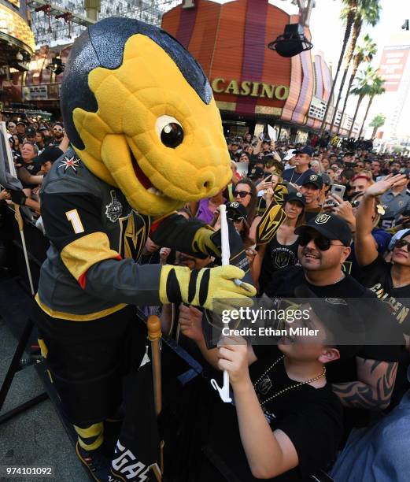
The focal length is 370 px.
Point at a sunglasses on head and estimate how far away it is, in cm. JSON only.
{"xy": [316, 240], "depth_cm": 124.7}
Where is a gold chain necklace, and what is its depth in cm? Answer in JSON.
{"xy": [287, 387], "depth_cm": 87.9}
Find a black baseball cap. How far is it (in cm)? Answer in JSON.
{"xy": [335, 319], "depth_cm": 90.2}
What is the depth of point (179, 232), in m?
0.97
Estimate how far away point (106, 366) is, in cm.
100.1
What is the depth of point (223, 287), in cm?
69.4
